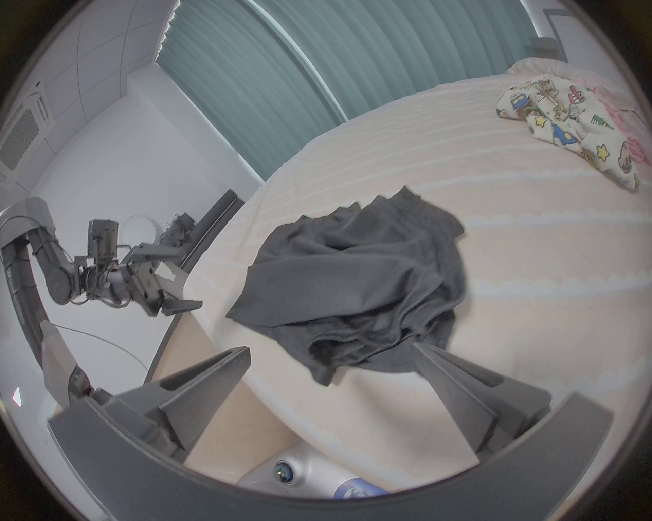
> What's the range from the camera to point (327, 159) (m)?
Point (327, 159) sits about 0.587 m away.
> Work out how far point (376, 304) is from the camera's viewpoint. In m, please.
The camera is 0.129 m from point (376, 304).
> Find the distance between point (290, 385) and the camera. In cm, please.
It's about 15.0 cm away.
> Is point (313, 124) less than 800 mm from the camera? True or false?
false
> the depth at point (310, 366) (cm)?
That's 13.9 cm.
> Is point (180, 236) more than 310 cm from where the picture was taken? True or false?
false
